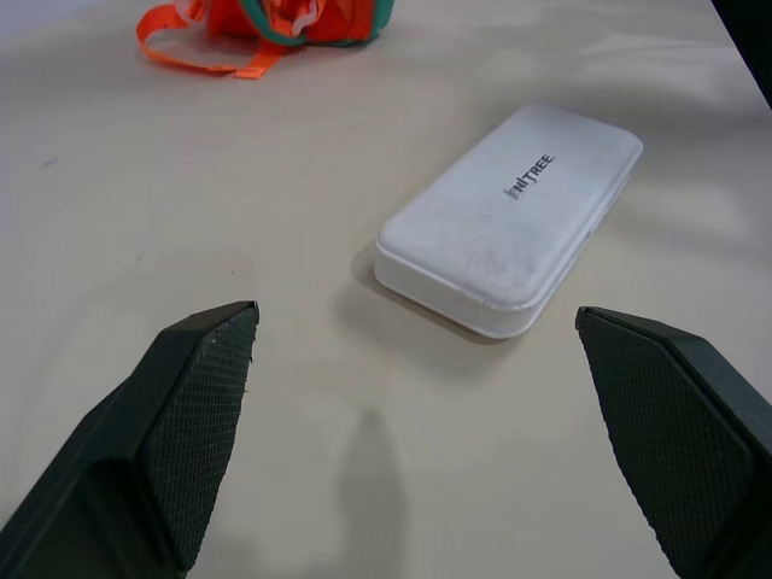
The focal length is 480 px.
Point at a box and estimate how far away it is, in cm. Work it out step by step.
Location: (513, 215)
Edges: (447, 170), (577, 255)
Span in the image = √((577 − 447)² + (255 − 170)²) = 155 px
Real span ≈ 7.6 cm
Depth = focal length × real span / span in the image = 480 × 7.6 / 155 = 23.5 cm
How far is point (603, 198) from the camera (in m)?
0.232
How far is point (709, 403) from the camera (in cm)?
6.4
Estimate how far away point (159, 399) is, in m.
0.063
